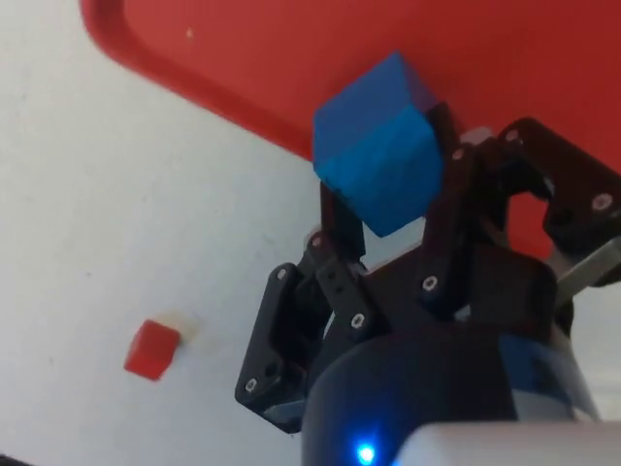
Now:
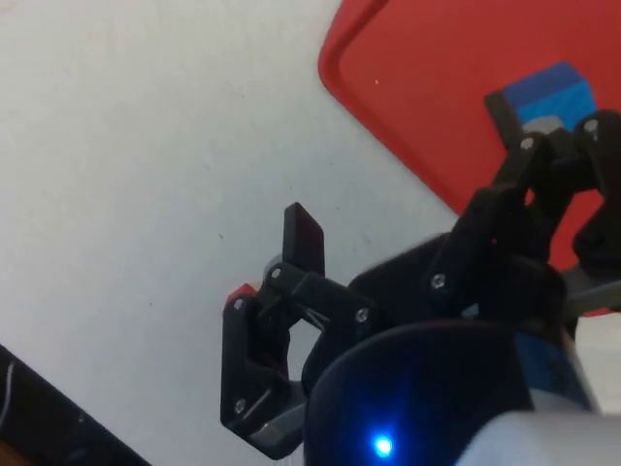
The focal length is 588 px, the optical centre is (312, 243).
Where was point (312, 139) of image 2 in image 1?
[141, 131]
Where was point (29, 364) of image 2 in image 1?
out of view
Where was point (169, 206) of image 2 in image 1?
[8, 252]
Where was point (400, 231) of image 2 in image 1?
[308, 221]
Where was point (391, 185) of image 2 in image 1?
[272, 168]
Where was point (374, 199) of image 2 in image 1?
[257, 189]
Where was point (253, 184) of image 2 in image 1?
[95, 205]
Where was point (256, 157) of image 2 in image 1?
[81, 171]
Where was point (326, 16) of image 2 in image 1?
out of view
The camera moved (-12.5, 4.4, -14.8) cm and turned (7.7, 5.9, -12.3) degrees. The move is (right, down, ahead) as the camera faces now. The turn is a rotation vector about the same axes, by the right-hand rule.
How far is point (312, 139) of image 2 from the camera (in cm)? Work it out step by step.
In image 1: (141, 131)
Lens distortion: small
With the camera's turn undone = (141, 131) rotated by (-7.7, -5.9, 12.3) degrees = (98, 168)
Parallax in x = 98 - 312 = -214 px
Pixels from centre = 98 - 312 = -214 px
Depth = (focal length * move right - pixels from centre * move ahead) / parallax = (588 * (-12.5) - (-214) * (-14.8)) / (-214) = (-7350 - 3167.2) / (-214) = -10517.2 / (-214) = 49.1 cm
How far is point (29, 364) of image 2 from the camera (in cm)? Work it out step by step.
In image 1: out of view, so can't triangulate
Depth ≈ 65.6 cm
